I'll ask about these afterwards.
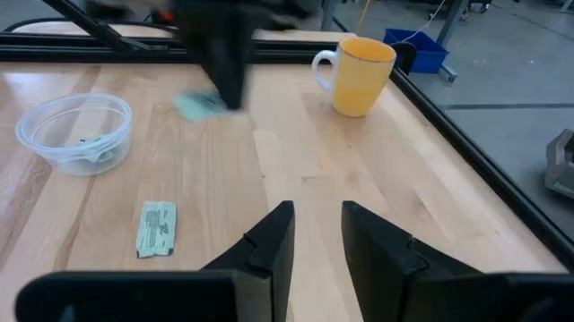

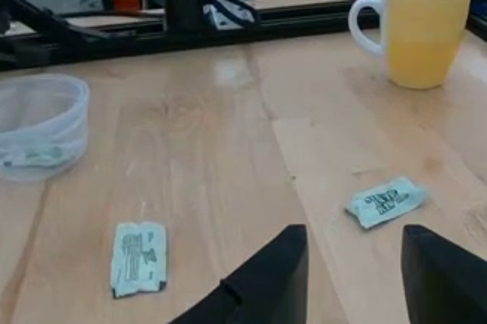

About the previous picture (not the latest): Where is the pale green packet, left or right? Left
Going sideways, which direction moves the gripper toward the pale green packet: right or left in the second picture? Right
